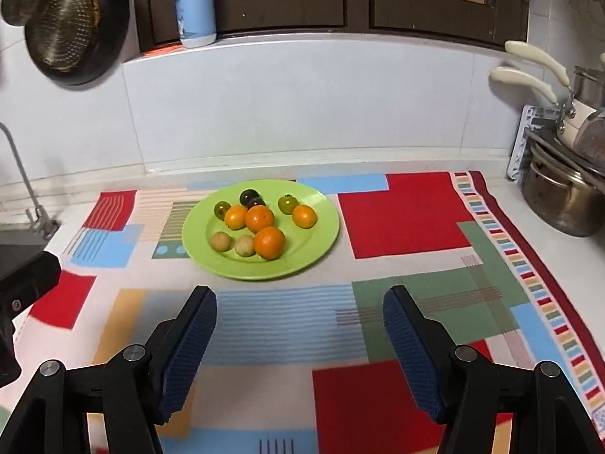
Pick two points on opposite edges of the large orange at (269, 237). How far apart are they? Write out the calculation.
True size ≈ 4.0 cm
Edges: (265, 259), (272, 226)
Apparent size = √((272 − 265)² + (259 − 226)²) = 34 px
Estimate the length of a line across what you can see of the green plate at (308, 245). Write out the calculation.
True size ≈ 21.6 cm
Edges: (182, 230), (338, 230)
Apparent size = 338 − 182 = 156 px
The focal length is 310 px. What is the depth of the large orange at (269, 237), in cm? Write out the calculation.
Depth = focal length × true size / apparent size = 310 × 4.0 / 34 = 36.5 cm
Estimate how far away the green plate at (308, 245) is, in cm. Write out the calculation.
Depth = focal length × true size / apparent size = 310 × 21.6 / 156 = 42.9 cm
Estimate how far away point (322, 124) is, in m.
0.499
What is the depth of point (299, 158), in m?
0.525
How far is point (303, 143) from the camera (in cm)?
51.7
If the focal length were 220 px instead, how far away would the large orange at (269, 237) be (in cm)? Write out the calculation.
Depth = focal length × true size / apparent size = 220 × 4.0 / 34 = 25.9 cm
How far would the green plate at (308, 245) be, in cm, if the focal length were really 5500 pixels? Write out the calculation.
Depth = focal length × true size / apparent size = 5500 × 21.6 / 156 = 761.5 cm
